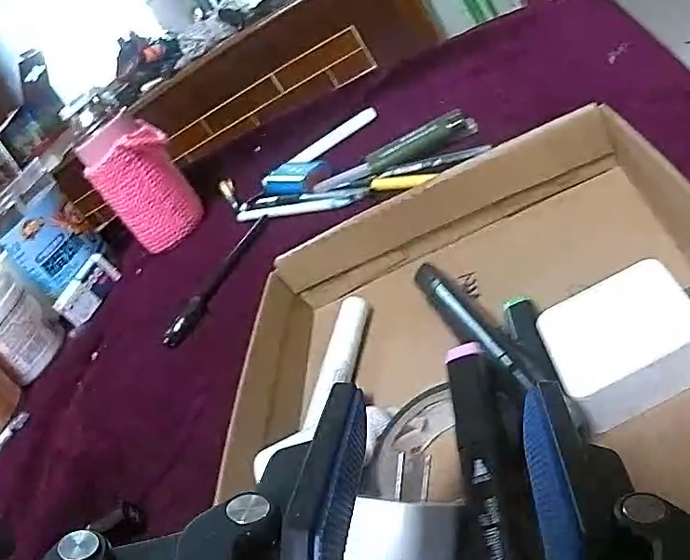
Prompt: What's the range from the camera to the point at (272, 435)? Spell it out.
Response: ten inches

Prompt: So which is further, the point at (385, 535) or the point at (290, 24)?
Response: the point at (290, 24)

Prompt: Which is nearer to us in this shot, the point at (312, 537) or the point at (395, 26)?
Response: the point at (312, 537)

Prompt: Can you tell how far the point at (152, 220) is from the camera? Spell it out.
Response: twenty-two inches

Prompt: What distance separates the point at (577, 86) from the camera? Spell it out.
Response: fifteen inches

